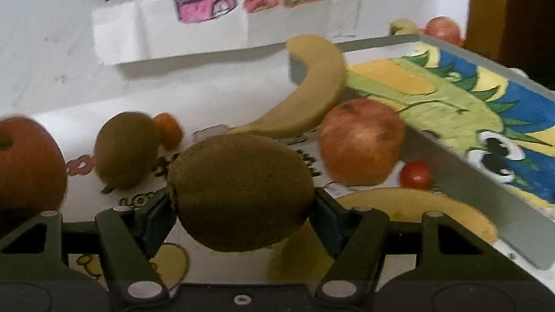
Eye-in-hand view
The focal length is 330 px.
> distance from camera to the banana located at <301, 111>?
25.5 cm.
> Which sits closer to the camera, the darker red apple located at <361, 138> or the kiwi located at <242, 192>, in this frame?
The kiwi.
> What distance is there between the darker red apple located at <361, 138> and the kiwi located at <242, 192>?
11.7 cm.
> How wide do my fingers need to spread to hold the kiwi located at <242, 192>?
5.2 cm.
